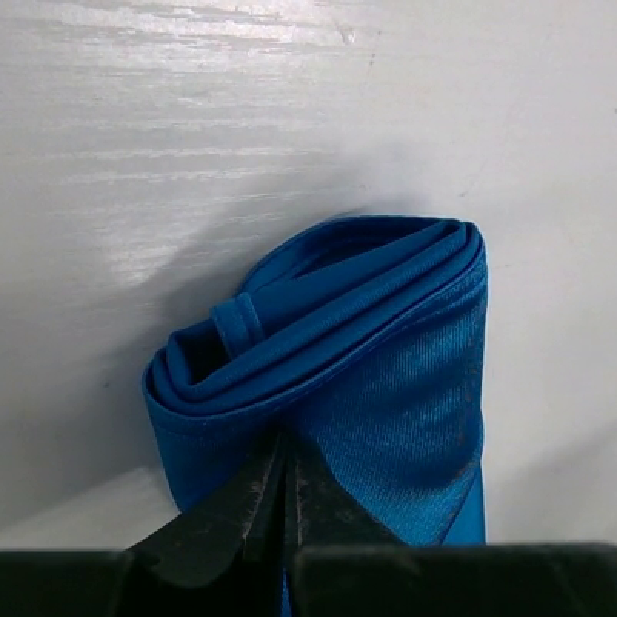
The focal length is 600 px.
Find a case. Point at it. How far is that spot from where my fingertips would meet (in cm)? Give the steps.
Where the fingertips would meet: at (288, 443), depth ≈ 14.9 cm
Case: at (383, 339), depth ≈ 13.7 cm
Forward = object depth - fingertip depth = 13.7 - 14.9 = -1.2 cm
Right of the fingertips ≈ 2.2 cm
Down from the fingertips ≈ -2.5 cm
Distance = sqrt(forward^2 + right^2 + down^2) = sqrt((-1.2)^2 + 2.2^2 + (-2.5)^2) = 3.5 cm
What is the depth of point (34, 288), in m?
0.115
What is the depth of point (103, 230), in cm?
11.7
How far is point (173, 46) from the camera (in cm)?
11.0
